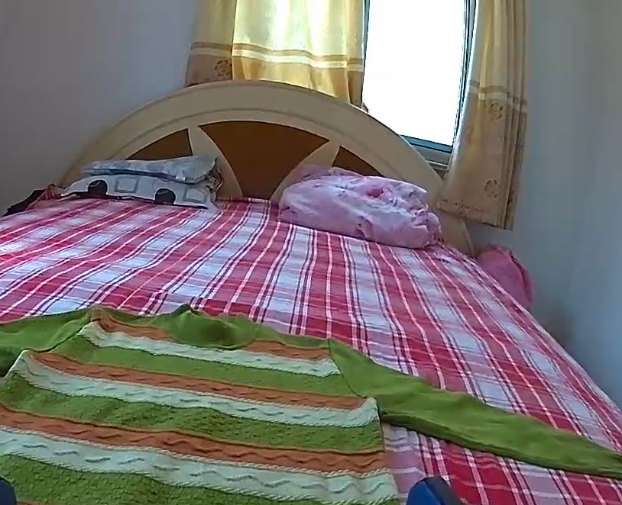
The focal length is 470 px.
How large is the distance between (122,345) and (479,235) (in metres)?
1.887

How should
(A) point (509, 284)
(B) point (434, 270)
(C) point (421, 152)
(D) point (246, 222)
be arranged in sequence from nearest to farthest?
(B) point (434, 270), (D) point (246, 222), (A) point (509, 284), (C) point (421, 152)

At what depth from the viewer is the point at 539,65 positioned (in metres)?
1.964

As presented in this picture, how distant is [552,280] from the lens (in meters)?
2.152

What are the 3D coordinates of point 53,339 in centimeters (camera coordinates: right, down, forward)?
(-32.3, 10.3, 52.5)

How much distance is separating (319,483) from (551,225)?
2.139 m

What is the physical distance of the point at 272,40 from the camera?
6.527 ft

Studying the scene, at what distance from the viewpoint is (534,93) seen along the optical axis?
1.988m

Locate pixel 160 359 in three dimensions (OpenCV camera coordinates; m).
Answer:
(-0.178, 0.127, 0.530)

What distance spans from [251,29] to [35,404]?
1.968m

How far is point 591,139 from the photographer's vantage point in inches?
79.75

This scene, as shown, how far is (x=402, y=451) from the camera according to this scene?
440 mm

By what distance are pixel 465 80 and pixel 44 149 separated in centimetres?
207.1

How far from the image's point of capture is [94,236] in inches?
43.38

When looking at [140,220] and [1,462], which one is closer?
[1,462]

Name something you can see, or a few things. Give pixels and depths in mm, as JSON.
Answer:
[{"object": "small knit sweater", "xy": [190, 488], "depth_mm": 317}]

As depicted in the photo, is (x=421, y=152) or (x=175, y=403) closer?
(x=175, y=403)

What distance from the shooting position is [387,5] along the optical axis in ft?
6.645
